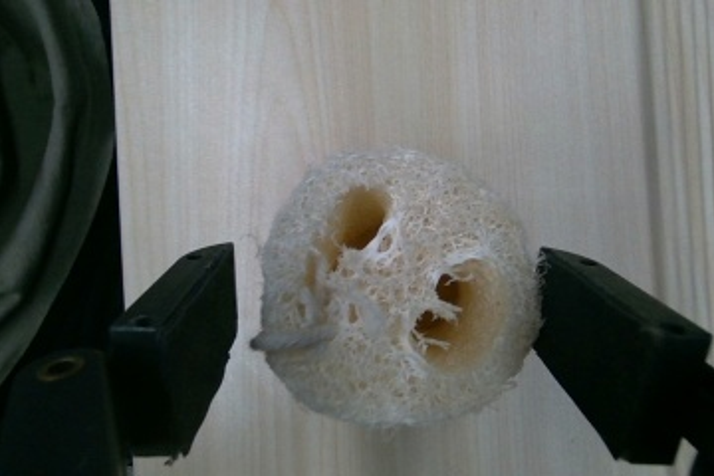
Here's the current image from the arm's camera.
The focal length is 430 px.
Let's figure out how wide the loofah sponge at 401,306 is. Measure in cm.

~5.6 cm

